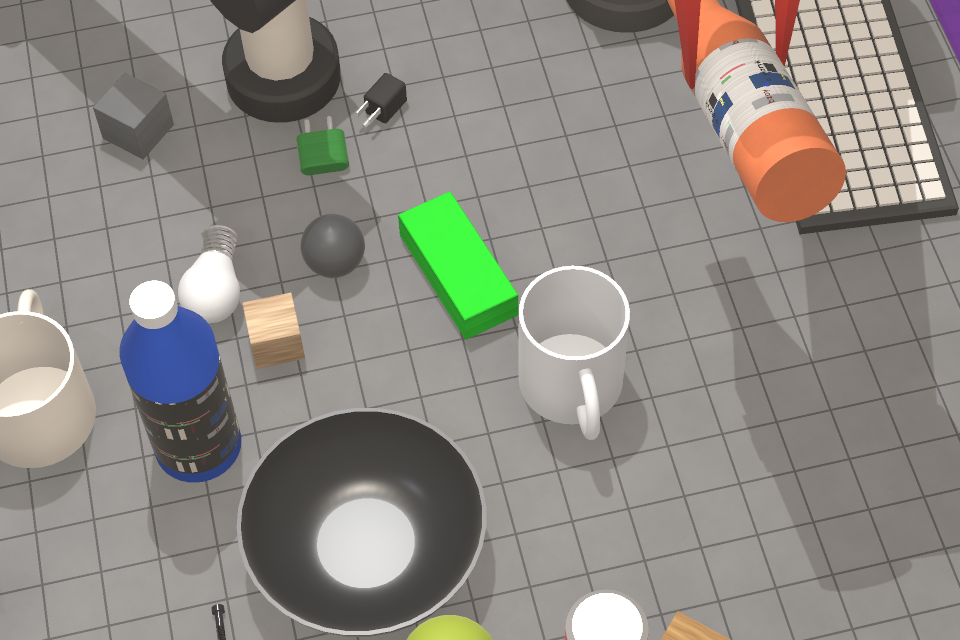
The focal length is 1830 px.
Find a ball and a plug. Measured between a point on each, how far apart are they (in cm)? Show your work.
Ball: at (332, 245), depth ≈ 142.5 cm
Plug: at (322, 150), depth ≈ 151.3 cm
Offset in the image plane ≈ 8.4 cm
Depth offset = 151.3 − 142.5 = 8.8 cm
Straight-line distance = √(offset in the image plane² + depth offset²) = √(8.4² + 8.8²) = 12.2 cm
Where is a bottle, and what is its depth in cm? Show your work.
Position in the image: (179, 386)
Opposite edges: (133, 395), (222, 366)
Apparent size = √((222 − 133)² + (395 − 366)²) = 94 px
Actual size ≈ 6.5 cm
Distance from the camera = focal length × actual size ÷ apparent size = 1830 × 6.5 ÷ 94 = 126.5 cm
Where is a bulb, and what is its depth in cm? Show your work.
Position in the image: (212, 277)
Opposite edges: (195, 262), (238, 285)
Apparent size = √((238 − 195)² + (285 − 262)²) = 49 px
Actual size ≈ 3.8 cm
Distance from the camera = focal length × actual size ÷ apparent size = 1830 × 3.8 ÷ 49 = 141.9 cm
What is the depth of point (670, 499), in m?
1.359
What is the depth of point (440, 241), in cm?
144.4
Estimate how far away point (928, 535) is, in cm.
134.1
